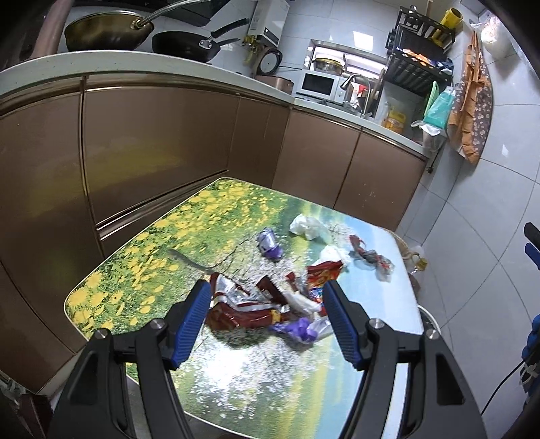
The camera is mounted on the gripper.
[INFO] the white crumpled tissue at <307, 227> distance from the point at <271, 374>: 12.4 inches.
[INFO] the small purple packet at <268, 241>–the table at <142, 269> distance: 9.0 inches.
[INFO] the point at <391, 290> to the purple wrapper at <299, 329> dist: 10.2 inches.
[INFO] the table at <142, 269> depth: 11.2 inches.
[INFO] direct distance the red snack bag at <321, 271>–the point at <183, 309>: 10.3 inches.
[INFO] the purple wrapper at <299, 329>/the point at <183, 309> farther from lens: The purple wrapper at <299, 329>.
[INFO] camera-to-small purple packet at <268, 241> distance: 14.9 inches.
